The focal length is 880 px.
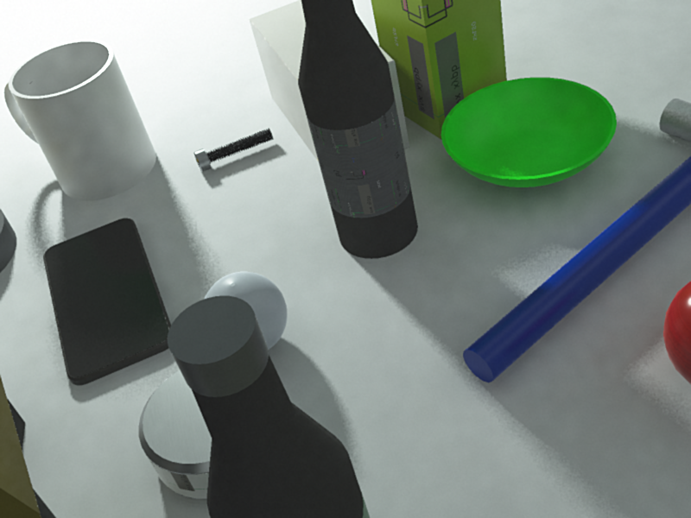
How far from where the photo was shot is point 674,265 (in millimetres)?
580

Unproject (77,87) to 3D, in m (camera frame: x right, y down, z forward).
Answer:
(-0.211, -0.135, 0.692)

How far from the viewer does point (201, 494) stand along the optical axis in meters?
0.509

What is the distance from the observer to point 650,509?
1.509 feet

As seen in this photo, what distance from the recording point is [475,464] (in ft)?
1.640

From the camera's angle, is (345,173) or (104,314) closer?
(345,173)

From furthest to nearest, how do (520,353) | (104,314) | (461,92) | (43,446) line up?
(461,92), (104,314), (43,446), (520,353)

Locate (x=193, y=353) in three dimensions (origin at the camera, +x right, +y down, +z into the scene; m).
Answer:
(-0.049, 0.030, 0.282)

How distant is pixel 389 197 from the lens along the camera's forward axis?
0.606 metres

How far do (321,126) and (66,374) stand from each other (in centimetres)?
24.4

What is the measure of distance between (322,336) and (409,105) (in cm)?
24.6

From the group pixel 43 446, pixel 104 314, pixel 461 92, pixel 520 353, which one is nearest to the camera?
pixel 520 353

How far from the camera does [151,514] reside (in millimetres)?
517

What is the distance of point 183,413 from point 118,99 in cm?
31.6

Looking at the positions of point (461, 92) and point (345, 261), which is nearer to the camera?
point (345, 261)

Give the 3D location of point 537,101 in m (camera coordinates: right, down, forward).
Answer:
(0.156, -0.128, 0.715)

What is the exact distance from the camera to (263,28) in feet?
2.465

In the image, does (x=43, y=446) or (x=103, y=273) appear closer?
(x=43, y=446)

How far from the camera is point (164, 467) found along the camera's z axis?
0.501 metres

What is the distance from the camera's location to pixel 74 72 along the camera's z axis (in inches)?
30.35

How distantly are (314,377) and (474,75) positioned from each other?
0.294 m

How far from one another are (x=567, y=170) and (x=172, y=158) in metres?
0.353

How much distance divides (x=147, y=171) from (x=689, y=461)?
50.3cm
